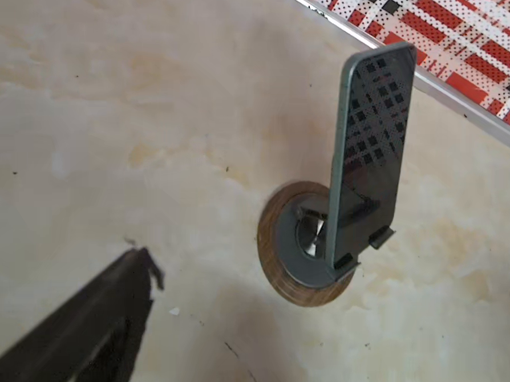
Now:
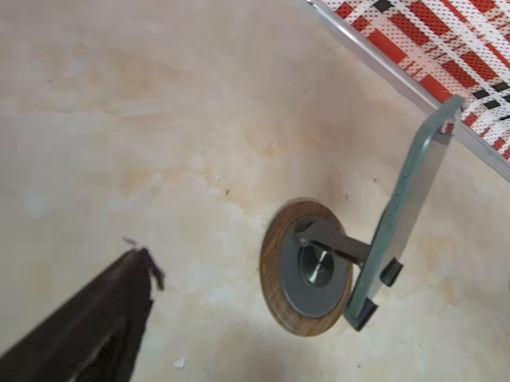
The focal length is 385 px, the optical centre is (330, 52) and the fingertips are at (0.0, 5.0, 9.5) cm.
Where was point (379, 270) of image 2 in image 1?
[345, 221]
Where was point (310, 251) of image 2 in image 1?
[307, 223]
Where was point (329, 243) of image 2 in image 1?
[319, 209]
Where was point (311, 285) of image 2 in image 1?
[310, 257]
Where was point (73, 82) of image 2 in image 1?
[95, 77]
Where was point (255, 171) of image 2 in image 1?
[255, 153]
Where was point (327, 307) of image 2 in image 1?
[326, 279]
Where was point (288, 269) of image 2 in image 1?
[285, 239]
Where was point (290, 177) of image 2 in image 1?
[291, 160]
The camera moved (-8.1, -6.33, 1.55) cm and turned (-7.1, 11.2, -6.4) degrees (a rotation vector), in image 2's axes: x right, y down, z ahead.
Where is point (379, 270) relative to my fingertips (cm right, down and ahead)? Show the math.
Same point in image 1: (345, 221)
Lens distortion: small
Corrected for the turn = (345, 221) rotated by (7.1, -11.2, 6.4) degrees = (254, 165)
Disparity in x = 254 − 379 = -125 px
Pixels from centre = 254 − 330 = -76 px
Depth = (focal length × move right − pixels from centre × move ahead) / disparity = (385 × (-8.1) − (-76) × 1.55) / (-125) = (-3118.5 − (-117.8)) / (-125) = -3000.7 / (-125) = 24.0 cm
Right of the camera ≈ 3.0 cm
Down from the camera ≈ 12.7 cm
From the fingertips = (right, down, depth) − fingertips = (3.0, 12.7, 24.0) − (0.0, 5.0, 9.5) = (3.0, 7.7, 14.5) cm
Between the fingers? no
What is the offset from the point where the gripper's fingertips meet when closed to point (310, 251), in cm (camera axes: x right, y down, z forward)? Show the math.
Same point in image 1: (307, 223)
Lens distortion: small
Corrected for the turn = (307, 223) rotated by (7.1, -11.2, 6.4) degrees = (216, 166)
Disparity in x = 216 − 310 = -94 px
Pixels from centre = 216 − 330 = -114 px
Depth = (focal length × move right − pixels from centre × move ahead) / disparity = (385 × (-8.1) − (-114) × 1.55) / (-94) = (-3118.5 − (-176.7)) / (-94) = -2941.8 / (-94) = 31.3 cm
Right of the camera ≈ -1.7 cm
Down from the camera ≈ 15.2 cm
From the fingertips = (right, down, depth) − fingertips = (-1.7, 15.2, 31.3) − (0.0, 5.0, 9.5) = (-1.7, 10.2, 21.8) cm
Between the fingers? no
